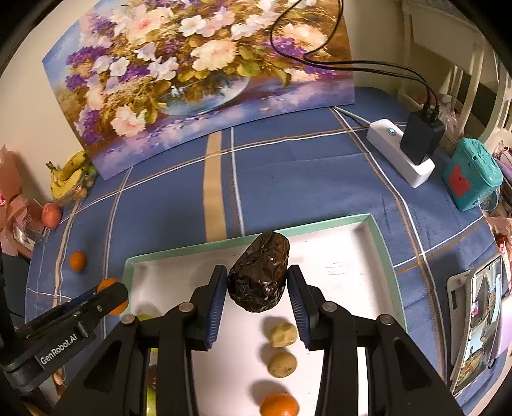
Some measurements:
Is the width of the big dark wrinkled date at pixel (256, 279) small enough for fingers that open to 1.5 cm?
No.

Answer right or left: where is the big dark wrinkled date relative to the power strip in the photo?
Left.

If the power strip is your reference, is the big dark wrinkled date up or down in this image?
Down.

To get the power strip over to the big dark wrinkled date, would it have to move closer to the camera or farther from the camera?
Closer.

